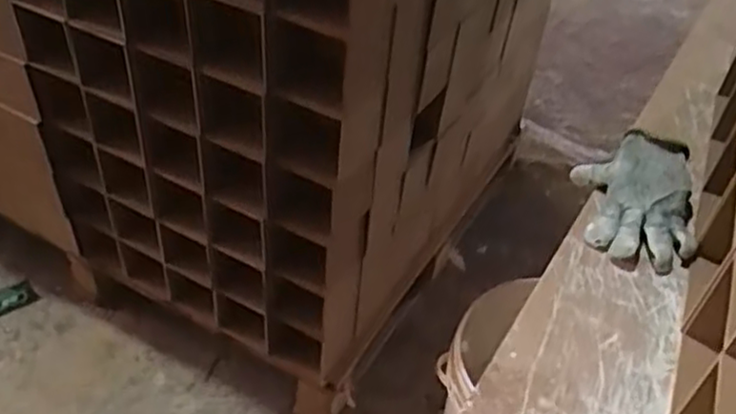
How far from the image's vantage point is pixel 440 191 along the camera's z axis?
142.5 centimetres

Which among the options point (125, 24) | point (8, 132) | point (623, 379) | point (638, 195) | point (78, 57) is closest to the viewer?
point (623, 379)

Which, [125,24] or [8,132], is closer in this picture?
[125,24]

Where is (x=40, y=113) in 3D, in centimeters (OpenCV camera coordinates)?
(-55.7, -15.8, 121.2)

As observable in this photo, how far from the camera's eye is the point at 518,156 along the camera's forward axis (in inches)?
74.39

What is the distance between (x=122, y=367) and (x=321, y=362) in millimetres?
444

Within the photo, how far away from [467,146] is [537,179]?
527mm

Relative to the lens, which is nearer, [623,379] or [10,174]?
[623,379]

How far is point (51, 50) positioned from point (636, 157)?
0.869 m

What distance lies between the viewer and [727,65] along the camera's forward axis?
958 mm

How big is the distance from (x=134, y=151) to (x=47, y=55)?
19.9cm

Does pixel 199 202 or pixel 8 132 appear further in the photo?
pixel 8 132

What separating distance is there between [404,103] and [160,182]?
0.418m

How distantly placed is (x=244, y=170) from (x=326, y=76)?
25.3 centimetres

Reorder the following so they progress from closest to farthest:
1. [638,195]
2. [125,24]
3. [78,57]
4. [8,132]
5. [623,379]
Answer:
1. [623,379]
2. [638,195]
3. [125,24]
4. [78,57]
5. [8,132]

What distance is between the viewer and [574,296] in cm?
66.5

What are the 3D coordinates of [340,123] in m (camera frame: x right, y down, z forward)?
(-0.033, -0.103, 0.877)

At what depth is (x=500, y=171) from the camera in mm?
1762

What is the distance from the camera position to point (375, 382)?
4.602 feet

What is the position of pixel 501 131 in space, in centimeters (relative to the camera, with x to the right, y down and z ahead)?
(30.8, -17.4, 163.8)

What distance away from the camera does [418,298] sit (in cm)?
156.5

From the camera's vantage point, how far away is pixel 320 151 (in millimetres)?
920

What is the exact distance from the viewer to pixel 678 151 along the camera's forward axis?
788mm
